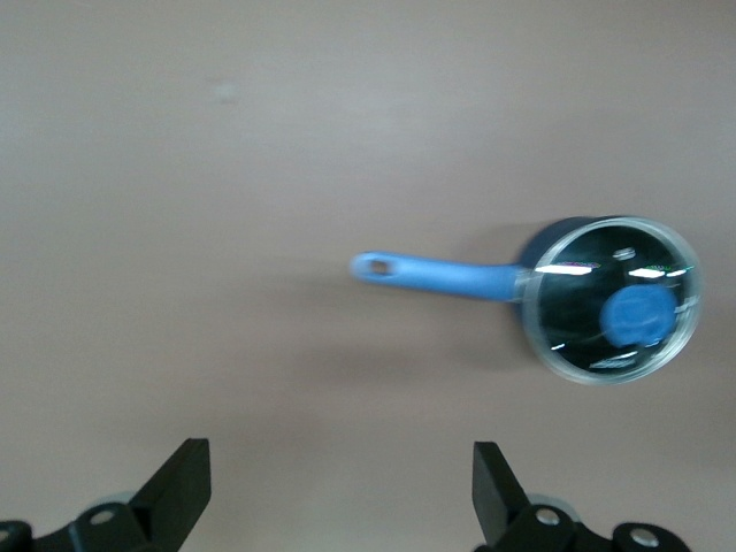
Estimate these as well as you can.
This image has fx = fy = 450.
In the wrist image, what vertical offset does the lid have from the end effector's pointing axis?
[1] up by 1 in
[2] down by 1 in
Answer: 1
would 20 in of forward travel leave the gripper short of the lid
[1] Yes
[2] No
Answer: 2
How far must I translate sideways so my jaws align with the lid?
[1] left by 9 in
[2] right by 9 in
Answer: 2
